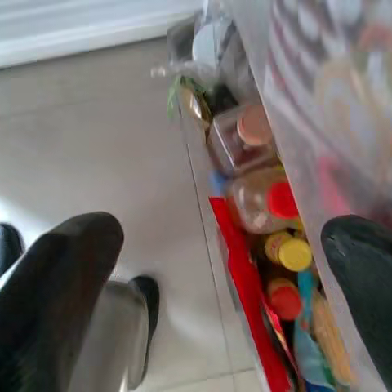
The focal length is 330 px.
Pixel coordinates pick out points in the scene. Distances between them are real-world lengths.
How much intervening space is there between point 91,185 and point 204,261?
0.273 m

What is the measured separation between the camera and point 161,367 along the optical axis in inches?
26.21

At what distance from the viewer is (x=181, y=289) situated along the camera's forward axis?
2.185 ft

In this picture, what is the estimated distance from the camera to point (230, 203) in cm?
37.4

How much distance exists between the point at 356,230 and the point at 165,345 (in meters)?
0.660

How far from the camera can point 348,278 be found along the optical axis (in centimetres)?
8.8

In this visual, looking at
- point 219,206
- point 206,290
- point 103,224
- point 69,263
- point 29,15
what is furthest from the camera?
point 206,290

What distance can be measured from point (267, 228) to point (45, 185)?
48.8cm

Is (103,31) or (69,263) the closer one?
(69,263)

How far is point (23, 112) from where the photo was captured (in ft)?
2.113

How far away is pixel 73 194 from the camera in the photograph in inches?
25.95

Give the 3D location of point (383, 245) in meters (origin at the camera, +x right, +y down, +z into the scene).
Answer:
(0.042, 0.011, 0.073)

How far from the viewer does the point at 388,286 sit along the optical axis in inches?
2.83

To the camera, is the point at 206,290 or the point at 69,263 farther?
the point at 206,290

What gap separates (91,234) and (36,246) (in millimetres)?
14

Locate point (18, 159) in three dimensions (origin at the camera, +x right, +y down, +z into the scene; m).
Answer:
(-0.352, -0.072, 0.650)

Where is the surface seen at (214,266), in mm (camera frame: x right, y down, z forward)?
(37, 143, 671)

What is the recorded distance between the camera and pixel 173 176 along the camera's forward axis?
26.28 inches

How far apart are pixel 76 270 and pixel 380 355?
0.073m

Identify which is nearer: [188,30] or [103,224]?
[103,224]

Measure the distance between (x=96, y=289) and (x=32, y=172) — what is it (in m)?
0.648

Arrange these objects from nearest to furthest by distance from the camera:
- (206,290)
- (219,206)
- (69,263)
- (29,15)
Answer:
(69,263)
(219,206)
(29,15)
(206,290)

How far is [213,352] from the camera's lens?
2.198ft
